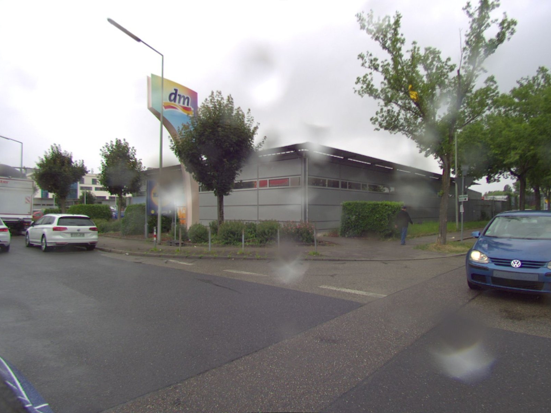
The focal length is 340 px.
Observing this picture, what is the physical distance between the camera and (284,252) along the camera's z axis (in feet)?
37.8

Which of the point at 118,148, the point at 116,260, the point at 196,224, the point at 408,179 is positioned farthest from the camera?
the point at 408,179

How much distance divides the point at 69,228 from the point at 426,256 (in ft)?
42.9

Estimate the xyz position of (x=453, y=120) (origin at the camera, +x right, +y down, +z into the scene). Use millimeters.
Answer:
(6830, -3184, 12940)

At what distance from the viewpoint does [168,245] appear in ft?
49.2

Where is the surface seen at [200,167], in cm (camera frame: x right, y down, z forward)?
(-336, -173, 1569)

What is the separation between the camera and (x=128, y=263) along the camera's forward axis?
9916 mm

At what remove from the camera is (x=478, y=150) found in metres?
25.4

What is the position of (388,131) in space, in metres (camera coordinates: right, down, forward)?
(5.21, -3.35, 15.58)

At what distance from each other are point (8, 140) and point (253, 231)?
108 feet

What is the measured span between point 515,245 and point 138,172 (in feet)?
79.2

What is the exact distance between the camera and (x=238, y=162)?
637 inches

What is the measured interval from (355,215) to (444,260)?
682cm

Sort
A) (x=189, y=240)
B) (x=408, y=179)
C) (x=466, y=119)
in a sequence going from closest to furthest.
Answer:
(x=466, y=119)
(x=189, y=240)
(x=408, y=179)

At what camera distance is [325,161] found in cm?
2159

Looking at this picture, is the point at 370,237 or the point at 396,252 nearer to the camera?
the point at 396,252

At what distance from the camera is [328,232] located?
19397 mm

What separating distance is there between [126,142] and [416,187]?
25.4m

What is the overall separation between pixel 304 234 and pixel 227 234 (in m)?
3.23

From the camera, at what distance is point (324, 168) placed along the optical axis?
21.5m

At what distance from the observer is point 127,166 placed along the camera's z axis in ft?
77.8

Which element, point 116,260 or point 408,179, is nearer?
point 116,260

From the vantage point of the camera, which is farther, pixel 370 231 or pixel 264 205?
pixel 264 205
